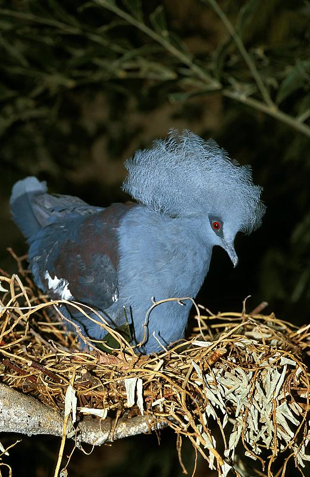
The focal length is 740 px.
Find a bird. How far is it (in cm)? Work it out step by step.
Position in the image: (140, 238)
Opposite edges: (40, 288), (253, 182)
Size in pixels = sqrt((253 - 40)^2 + (288 - 182)^2) = 238 px
True size ≈ 40.0 cm
Distance from the camera = focal length * true size / size in pixels = 740 * 40.0 / 238 = 124.4 cm
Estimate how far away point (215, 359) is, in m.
1.125
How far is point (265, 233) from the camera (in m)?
1.858
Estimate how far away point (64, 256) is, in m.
1.343
